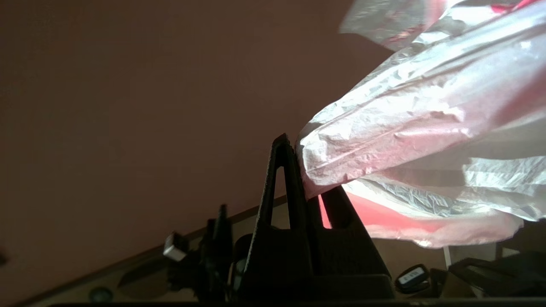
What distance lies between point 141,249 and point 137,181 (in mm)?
235

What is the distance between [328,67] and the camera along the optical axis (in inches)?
26.66

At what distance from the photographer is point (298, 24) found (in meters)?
0.634

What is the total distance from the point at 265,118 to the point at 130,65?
0.327 metres

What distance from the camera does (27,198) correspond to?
0.684 meters

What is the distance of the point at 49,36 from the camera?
0.560 m

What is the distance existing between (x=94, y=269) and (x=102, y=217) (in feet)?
0.630

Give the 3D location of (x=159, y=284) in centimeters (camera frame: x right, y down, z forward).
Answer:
(-36.0, 41.2, 86.6)

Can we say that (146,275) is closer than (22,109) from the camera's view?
No

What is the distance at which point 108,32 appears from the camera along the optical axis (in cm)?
57.4

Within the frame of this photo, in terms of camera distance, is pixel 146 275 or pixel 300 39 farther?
pixel 146 275

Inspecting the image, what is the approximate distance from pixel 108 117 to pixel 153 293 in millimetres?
583

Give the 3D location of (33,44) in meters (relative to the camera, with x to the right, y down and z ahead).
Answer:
(-0.491, -0.227, 0.560)

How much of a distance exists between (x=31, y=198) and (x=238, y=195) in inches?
20.41

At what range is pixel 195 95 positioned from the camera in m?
0.652

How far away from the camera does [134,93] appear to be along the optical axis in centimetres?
62.8

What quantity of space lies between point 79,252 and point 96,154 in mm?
324

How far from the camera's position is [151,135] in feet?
2.221

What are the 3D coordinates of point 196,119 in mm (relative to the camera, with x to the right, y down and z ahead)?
(-189, -87, 678)

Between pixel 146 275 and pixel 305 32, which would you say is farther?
pixel 146 275

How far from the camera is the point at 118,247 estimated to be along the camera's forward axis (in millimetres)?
800
